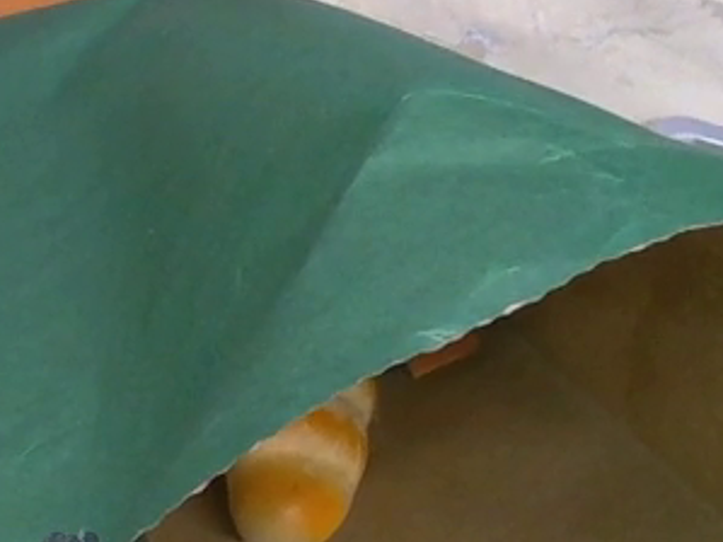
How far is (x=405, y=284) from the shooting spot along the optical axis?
140mm

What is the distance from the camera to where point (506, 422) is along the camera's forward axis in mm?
351

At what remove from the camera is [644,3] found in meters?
0.662

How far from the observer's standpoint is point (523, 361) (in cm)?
35.9

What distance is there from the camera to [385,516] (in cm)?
34.6

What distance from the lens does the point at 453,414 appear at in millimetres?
361

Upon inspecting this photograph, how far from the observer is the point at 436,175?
0.520 feet

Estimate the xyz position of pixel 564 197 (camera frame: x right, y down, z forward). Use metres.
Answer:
(0.027, -0.010, 0.154)

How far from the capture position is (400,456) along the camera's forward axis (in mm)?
358

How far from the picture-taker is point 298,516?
1.102 ft

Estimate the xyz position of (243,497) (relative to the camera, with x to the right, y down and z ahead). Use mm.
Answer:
(-39, 74, 336)
